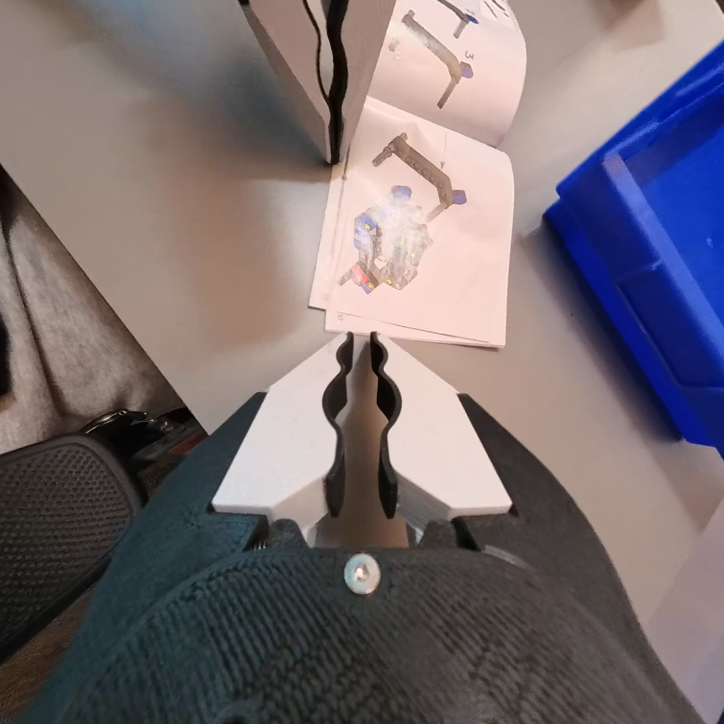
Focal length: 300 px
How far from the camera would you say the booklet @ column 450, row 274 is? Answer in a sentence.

Its depth is about 17.7 centimetres.

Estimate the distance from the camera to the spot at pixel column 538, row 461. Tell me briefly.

About 7.3 centimetres.

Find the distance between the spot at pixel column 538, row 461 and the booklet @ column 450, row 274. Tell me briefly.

12.8 centimetres or so.

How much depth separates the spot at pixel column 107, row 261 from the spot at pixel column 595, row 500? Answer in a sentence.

I'd say 5.3 centimetres.

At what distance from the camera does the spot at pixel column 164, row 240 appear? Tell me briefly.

13.9 centimetres from the camera.

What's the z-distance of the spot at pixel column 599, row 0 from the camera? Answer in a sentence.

It's roughly 24.6 centimetres from the lens.

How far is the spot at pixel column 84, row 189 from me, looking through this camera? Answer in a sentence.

The camera is 13.3 centimetres from the spot at pixel column 84, row 189.

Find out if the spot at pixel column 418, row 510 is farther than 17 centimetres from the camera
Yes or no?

No.

